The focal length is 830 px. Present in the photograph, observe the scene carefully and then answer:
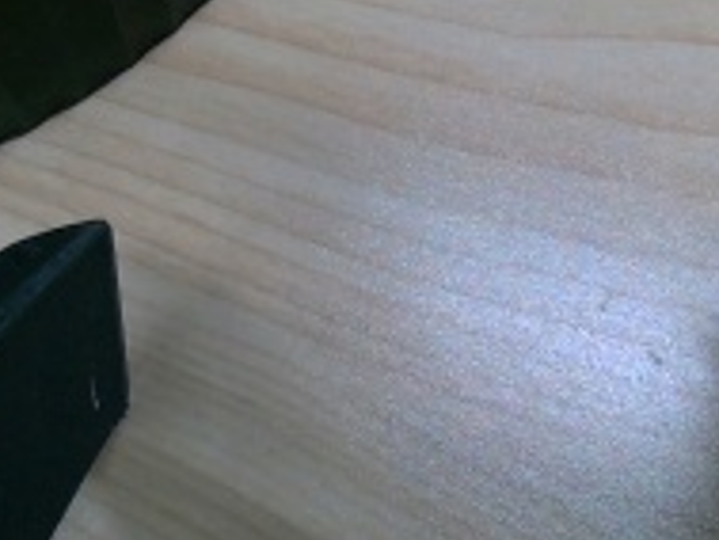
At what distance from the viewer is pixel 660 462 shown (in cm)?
9.7

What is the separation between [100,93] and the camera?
120 millimetres

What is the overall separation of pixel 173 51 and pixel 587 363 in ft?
0.245

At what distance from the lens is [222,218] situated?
0.366 ft

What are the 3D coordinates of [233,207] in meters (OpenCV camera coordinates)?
(-0.017, -0.009, 0.112)

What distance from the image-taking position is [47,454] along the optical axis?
0.074 m

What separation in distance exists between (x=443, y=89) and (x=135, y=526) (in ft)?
0.232

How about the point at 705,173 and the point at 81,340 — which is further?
the point at 705,173

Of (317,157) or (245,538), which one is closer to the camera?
(245,538)

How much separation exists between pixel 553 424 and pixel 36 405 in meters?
0.058

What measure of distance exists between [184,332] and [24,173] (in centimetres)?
3.4

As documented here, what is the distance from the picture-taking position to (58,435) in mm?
76

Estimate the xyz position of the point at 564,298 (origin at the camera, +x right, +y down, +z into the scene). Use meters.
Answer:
(0.026, 0.004, 0.105)

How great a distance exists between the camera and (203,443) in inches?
3.91

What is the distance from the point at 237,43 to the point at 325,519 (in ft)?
0.229

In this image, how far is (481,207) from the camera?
0.111m

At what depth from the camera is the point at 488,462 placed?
0.098m

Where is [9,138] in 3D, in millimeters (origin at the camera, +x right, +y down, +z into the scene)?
(-49, -19, 117)

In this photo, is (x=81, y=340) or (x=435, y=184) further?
(x=435, y=184)

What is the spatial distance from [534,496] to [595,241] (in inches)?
1.34

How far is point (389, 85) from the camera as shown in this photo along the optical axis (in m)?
0.120
